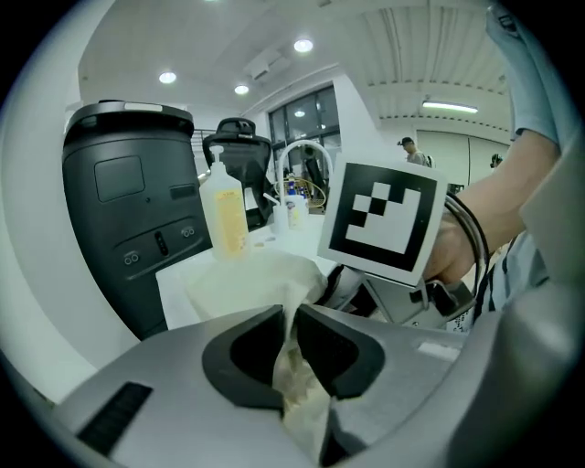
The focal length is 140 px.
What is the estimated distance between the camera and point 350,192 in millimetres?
74

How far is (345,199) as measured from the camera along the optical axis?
0.076 metres

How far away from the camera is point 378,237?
0.227 ft

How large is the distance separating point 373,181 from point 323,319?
0.286 ft

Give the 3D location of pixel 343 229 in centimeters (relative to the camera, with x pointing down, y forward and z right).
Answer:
(-0.3, 7.8, 3.0)

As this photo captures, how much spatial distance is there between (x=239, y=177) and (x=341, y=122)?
4746 millimetres

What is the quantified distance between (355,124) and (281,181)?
4888mm

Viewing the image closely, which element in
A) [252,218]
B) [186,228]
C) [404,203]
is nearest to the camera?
[404,203]

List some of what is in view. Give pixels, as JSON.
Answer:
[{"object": "bag", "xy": [264, 283]}]

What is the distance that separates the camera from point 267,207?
1127 millimetres

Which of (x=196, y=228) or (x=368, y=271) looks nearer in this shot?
(x=368, y=271)

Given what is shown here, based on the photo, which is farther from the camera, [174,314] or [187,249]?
[187,249]

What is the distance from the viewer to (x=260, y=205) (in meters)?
1.043

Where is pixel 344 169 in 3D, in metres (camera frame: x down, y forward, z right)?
(-0.039, 0.074, 0.031)

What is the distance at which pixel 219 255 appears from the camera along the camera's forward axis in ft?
1.158

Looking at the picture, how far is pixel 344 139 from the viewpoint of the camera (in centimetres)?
385.0

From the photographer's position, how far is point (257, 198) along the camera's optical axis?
1.016 metres

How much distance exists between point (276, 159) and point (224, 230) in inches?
271.92
